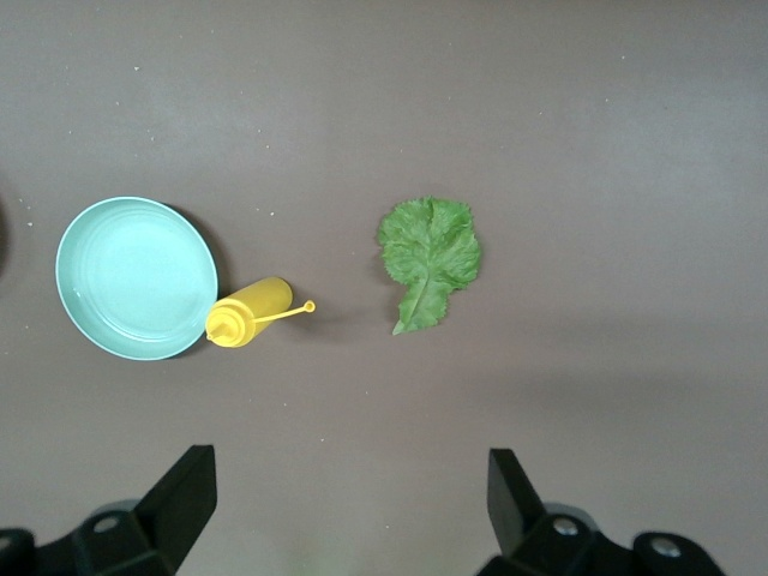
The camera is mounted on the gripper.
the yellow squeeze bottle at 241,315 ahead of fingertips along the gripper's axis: 268 mm
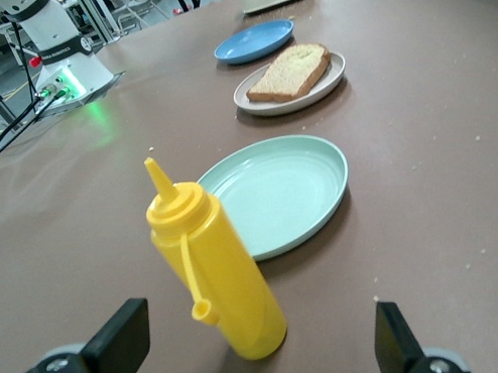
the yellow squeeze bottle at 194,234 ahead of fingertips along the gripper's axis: 68 mm
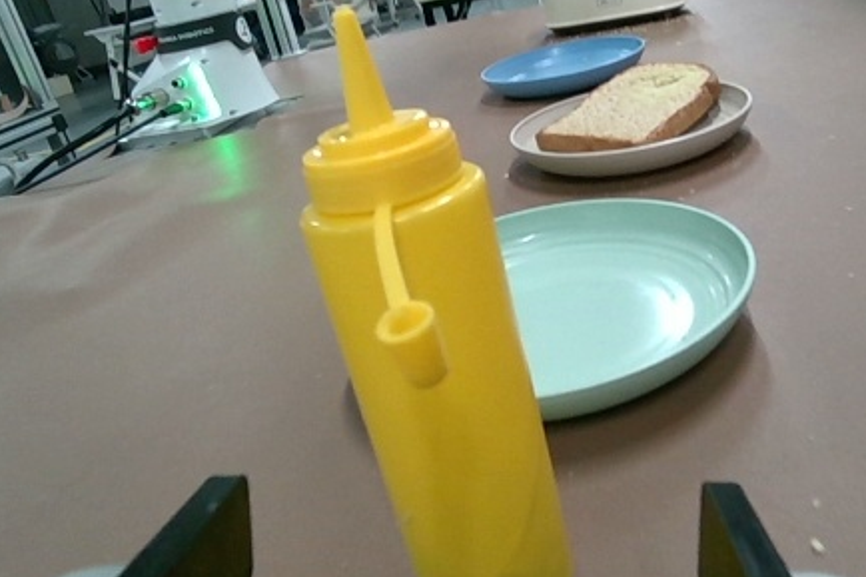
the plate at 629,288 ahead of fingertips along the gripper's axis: 240 mm
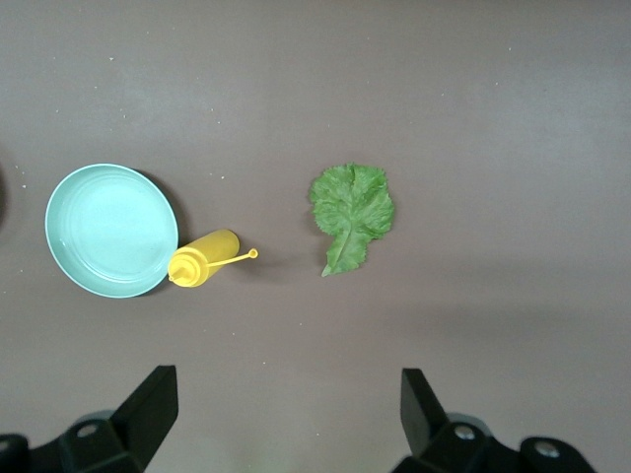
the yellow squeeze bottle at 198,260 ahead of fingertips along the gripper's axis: 269 mm
